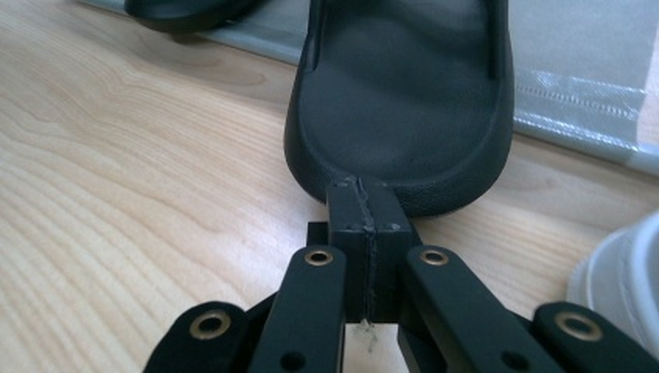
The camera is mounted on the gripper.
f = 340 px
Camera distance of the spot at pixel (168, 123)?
Around 8.0 inches.
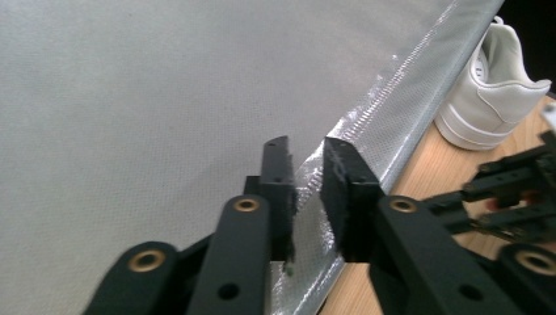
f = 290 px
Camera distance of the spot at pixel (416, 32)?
Around 6.8 inches.
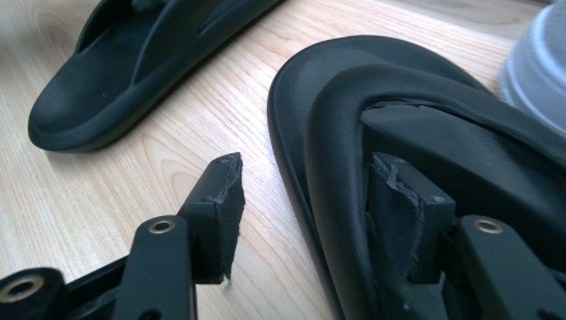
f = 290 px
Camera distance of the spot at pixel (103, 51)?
Around 8.8 inches.
